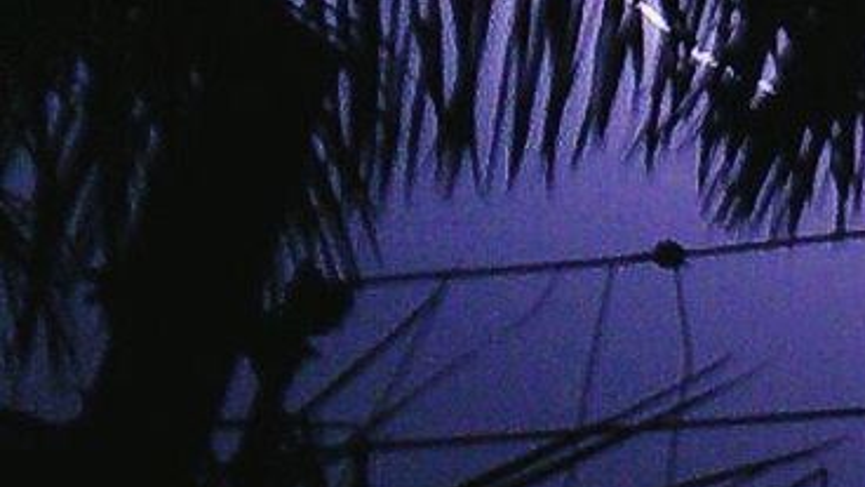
In this image, the depth of the tree trunk near (205, 250) is roughly 4.8 metres.
Point (12, 17) sits 4.7 metres from the camera.
Point (682, 41) lies at roughly 5.4 metres from the camera.
